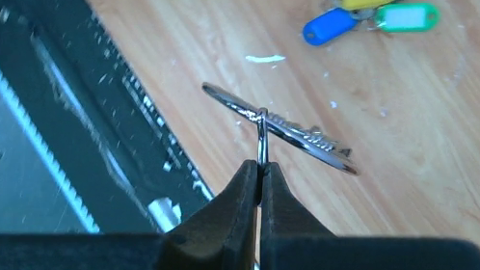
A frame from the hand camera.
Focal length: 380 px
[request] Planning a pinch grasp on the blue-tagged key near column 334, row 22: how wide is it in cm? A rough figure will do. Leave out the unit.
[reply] 2
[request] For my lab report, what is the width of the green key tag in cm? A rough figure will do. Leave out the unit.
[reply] 2
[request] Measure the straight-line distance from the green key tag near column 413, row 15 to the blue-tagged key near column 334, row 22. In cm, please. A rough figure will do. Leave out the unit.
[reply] 6
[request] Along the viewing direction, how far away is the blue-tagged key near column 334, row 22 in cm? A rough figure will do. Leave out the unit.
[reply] 31
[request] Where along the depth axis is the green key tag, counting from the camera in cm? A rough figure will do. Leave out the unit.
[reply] 30
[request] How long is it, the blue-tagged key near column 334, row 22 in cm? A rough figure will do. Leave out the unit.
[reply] 4
